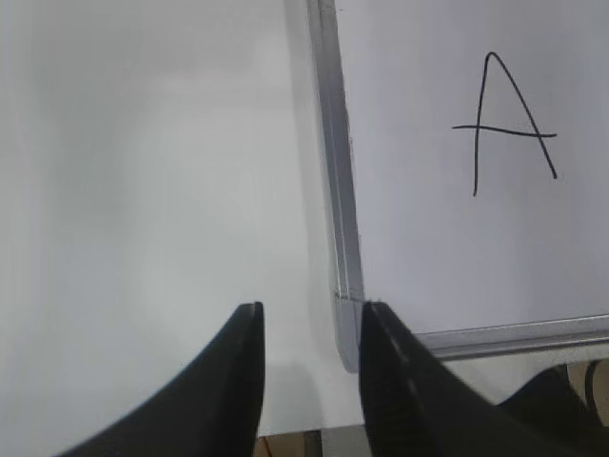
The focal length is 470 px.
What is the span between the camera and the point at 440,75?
0.985ft

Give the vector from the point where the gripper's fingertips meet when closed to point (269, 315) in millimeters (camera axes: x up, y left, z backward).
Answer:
(-29, 24, -172)

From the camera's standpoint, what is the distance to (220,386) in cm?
7.9

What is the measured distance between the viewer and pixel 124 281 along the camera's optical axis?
0.289 metres

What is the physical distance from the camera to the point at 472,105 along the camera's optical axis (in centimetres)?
30.0

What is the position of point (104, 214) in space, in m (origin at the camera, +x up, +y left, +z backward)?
(-0.001, 0.123, -0.290)

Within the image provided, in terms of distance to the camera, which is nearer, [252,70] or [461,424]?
[461,424]

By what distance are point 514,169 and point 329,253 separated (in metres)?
0.129

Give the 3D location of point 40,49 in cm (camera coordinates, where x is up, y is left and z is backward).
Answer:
(10.1, 16.3, -29.2)

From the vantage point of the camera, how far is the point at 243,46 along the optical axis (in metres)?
0.298

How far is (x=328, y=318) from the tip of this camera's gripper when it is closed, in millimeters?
177

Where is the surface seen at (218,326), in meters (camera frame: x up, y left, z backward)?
(-0.070, 0.053, -0.291)

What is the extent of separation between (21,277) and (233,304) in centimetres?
12.9

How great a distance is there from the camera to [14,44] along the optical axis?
0.291 metres

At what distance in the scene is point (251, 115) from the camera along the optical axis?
296 mm

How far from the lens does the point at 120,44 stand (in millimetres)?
294

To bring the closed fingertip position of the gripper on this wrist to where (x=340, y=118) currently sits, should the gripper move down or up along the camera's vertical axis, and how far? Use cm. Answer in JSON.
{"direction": "up", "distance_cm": 9.5}

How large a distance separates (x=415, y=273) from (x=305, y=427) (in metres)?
0.117

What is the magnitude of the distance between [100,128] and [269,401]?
0.652 ft

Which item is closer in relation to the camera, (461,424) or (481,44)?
(461,424)

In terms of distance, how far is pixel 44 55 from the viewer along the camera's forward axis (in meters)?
0.292

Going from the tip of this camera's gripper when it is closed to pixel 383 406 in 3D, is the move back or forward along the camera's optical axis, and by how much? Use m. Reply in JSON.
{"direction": "back", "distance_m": 0.026}

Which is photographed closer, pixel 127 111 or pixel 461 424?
pixel 461 424

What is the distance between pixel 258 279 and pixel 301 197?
0.190 ft

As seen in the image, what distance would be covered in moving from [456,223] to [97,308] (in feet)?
0.749
